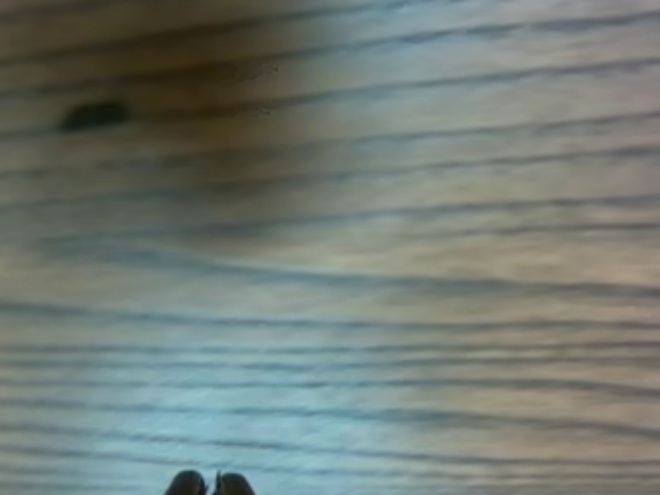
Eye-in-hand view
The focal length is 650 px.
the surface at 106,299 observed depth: 0.123 m.
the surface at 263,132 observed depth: 0.117 m.
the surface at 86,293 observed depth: 0.123 m.
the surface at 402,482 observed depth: 0.147 m.
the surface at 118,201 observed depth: 0.118 m.
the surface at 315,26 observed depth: 0.113 m.
